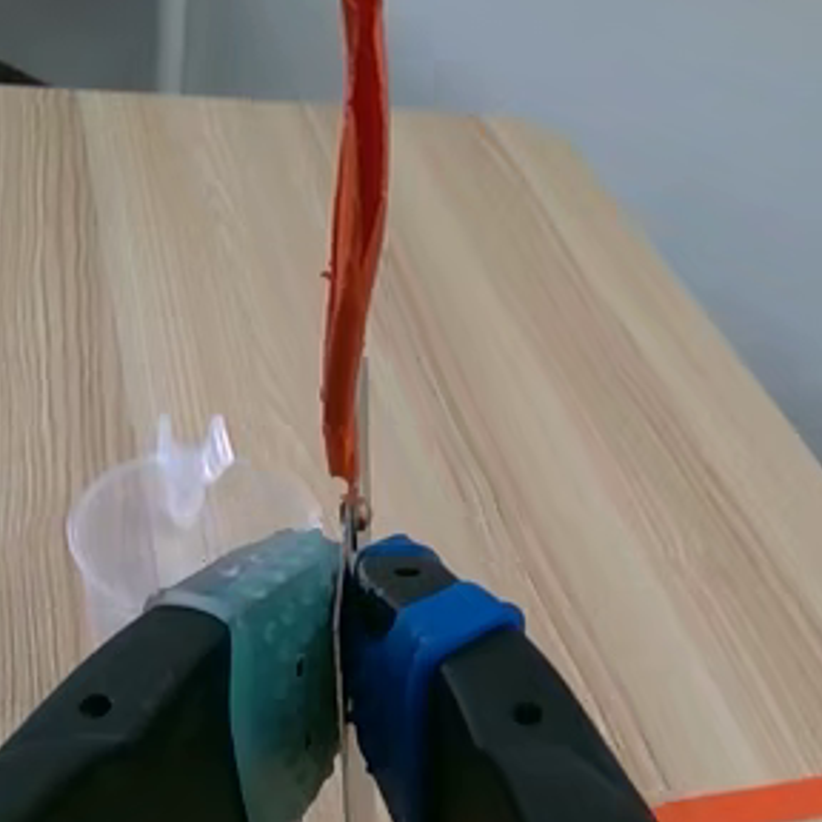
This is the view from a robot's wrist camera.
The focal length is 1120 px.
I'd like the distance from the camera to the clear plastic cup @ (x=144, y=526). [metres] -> roughly 0.444 meters
